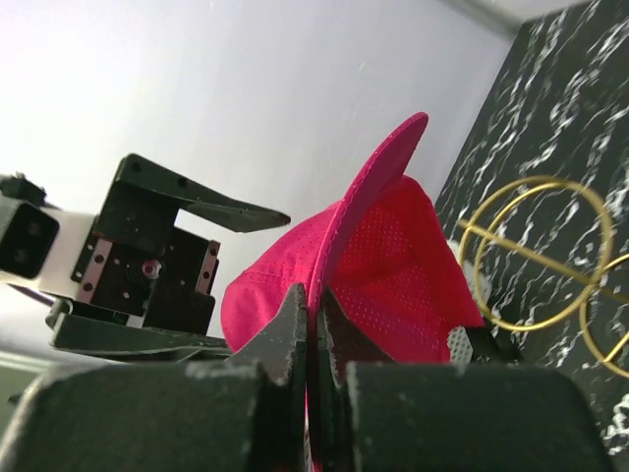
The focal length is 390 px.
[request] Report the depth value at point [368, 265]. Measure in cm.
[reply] Depth: 20.1 centimeters.
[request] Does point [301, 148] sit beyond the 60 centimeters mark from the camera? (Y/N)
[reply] Y
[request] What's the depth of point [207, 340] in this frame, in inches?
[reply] The depth is 9.4 inches.
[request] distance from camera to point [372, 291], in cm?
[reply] Looks like 20.6 centimeters.
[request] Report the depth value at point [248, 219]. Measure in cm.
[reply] The camera is 27.8 centimeters from point [248, 219].
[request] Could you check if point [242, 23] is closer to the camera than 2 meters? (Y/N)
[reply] Y
